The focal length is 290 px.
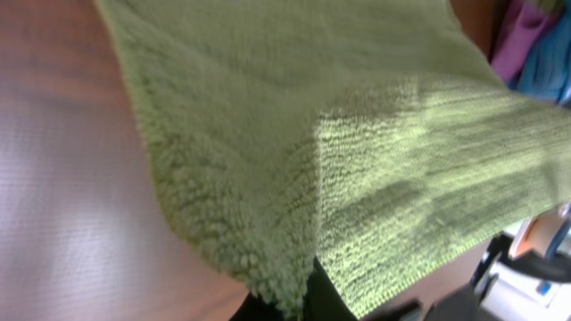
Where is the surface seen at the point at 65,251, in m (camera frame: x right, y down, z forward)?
(-0.159, 0.065, 0.205)

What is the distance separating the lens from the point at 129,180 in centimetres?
21.1

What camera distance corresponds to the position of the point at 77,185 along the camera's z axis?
0.19 m

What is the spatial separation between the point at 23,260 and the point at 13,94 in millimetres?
112

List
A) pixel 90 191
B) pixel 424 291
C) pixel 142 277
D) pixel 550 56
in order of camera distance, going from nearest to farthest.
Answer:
1. pixel 90 191
2. pixel 142 277
3. pixel 550 56
4. pixel 424 291

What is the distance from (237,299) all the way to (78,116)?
249 millimetres

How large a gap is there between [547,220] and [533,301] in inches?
106.46

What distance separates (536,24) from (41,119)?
1.715 feet

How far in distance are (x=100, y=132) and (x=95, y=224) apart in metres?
0.07

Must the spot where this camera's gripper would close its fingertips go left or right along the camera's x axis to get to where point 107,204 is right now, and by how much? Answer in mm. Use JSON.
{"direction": "left", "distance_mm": 130}

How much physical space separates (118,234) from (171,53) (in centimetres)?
16.0

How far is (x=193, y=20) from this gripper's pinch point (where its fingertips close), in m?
0.12

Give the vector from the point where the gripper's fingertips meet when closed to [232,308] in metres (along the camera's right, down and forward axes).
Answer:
(-0.062, 0.136, 0.234)

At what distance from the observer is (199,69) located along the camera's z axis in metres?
0.13

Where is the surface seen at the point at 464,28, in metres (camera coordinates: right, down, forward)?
(0.228, -0.171, 0.369)

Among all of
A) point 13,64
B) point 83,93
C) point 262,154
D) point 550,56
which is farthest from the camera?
point 550,56

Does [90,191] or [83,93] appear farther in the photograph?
[90,191]

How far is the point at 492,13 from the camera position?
1.291 feet

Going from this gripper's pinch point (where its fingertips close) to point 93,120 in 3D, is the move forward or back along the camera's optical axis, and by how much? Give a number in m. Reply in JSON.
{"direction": "forward", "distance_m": 0.089}

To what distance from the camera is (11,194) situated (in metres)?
0.17

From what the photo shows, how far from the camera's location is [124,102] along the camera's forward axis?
0.623ft

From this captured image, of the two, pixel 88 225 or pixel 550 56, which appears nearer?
pixel 88 225

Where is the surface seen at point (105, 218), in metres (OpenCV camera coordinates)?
(-0.134, 0.042, 0.211)

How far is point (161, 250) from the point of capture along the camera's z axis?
248mm

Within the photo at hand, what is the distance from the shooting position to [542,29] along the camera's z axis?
1.202ft

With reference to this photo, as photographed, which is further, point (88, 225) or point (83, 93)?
point (88, 225)

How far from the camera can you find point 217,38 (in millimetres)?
140
